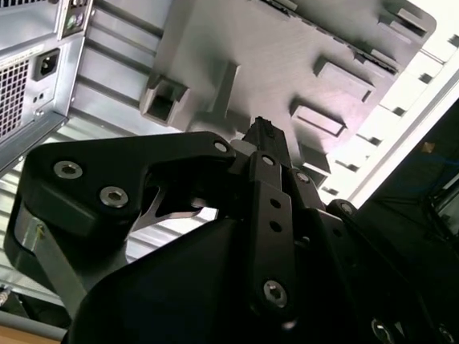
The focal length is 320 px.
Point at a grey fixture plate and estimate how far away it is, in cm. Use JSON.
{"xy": [220, 24], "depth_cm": 28.6}
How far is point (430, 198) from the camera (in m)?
1.278
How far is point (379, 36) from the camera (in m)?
0.285
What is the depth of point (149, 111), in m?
0.296
